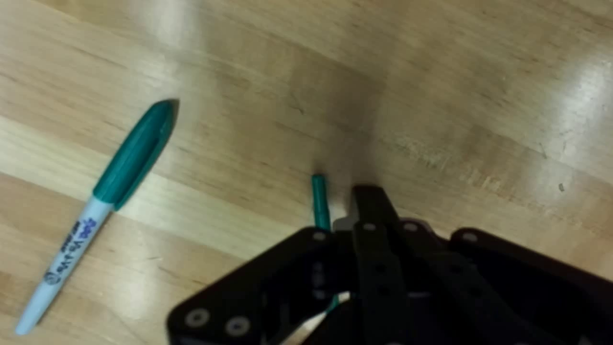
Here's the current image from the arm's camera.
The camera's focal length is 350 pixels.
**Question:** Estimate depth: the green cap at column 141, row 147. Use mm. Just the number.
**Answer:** 153

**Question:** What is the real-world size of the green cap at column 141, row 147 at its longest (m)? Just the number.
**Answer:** 0.054

